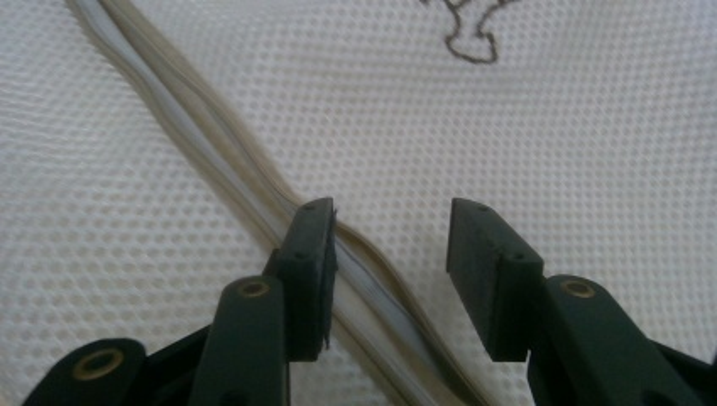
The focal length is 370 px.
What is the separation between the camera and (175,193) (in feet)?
0.38

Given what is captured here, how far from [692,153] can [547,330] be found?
0.481ft

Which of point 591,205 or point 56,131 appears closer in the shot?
point 56,131

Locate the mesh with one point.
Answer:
(548, 127)

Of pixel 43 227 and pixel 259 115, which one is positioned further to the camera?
pixel 259 115

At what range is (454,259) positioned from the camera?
99mm

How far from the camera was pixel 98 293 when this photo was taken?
96mm

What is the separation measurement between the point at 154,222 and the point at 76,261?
21 mm

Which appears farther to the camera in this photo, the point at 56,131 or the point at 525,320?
the point at 56,131

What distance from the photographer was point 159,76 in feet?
0.44

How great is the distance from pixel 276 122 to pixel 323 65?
0.03 meters

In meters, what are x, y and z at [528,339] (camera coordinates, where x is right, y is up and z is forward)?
(0.035, -0.028, 0.075)

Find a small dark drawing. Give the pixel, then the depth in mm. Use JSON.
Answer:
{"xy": [469, 32], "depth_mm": 168}

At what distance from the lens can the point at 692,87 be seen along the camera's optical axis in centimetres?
16.0

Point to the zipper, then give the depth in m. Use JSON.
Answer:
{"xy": [195, 134], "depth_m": 0.128}

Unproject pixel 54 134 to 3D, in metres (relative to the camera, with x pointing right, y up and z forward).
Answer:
(-0.097, 0.022, 0.116)

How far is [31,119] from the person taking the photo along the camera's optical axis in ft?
0.39

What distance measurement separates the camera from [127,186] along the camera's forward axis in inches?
4.36

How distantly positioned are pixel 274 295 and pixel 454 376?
0.216 feet

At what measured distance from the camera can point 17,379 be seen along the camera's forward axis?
0.297ft
